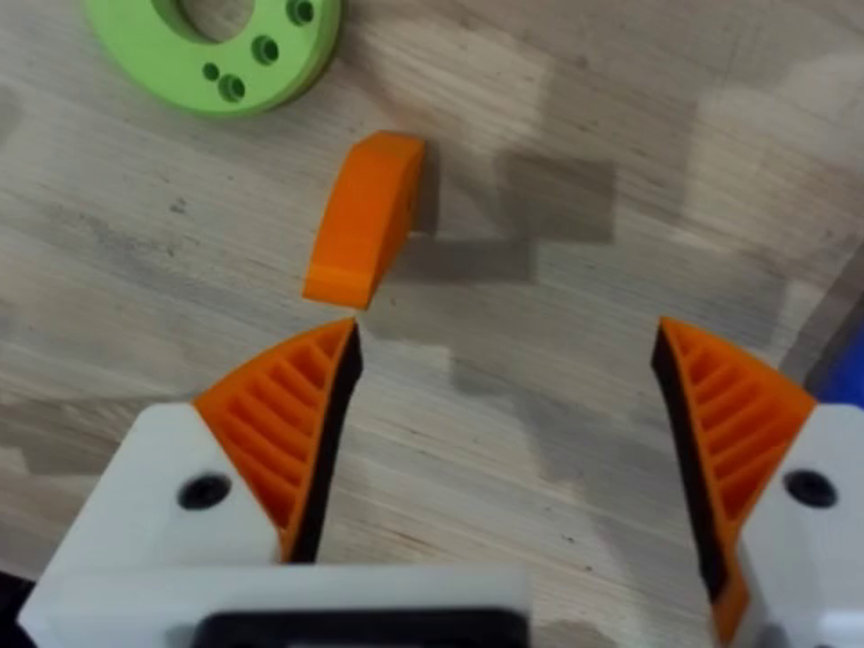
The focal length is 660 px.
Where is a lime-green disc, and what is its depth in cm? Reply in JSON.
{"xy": [227, 80], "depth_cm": 24.6}
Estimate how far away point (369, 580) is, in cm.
9.3
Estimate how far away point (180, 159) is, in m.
0.273
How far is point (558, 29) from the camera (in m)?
0.248
